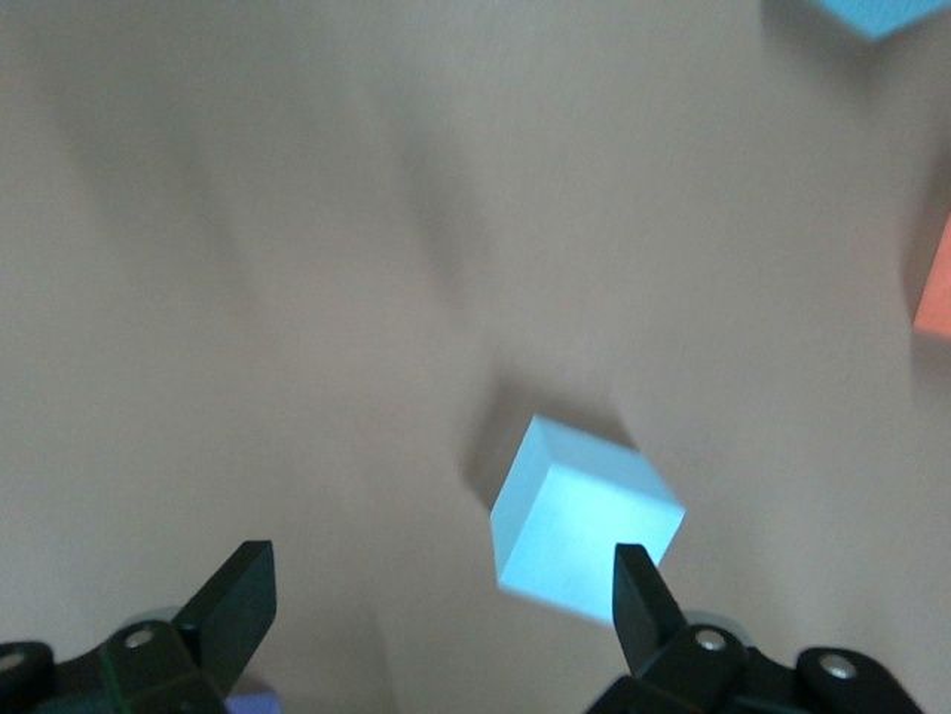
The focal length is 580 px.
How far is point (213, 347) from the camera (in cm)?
27.2
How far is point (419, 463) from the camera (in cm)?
29.0
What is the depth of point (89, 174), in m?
0.251
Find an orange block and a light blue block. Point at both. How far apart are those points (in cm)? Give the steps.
Orange block: at (929, 308), depth ≈ 27.4 cm
Light blue block: at (580, 494), depth ≈ 23.2 cm
Gap across the image ≈ 19.2 cm
Depth gap = 27.4 − 23.2 = 4.2 cm
Total distance = √(gap across the image² + depth gap²) = √(19.2² + 4.2²) = 19.7 cm
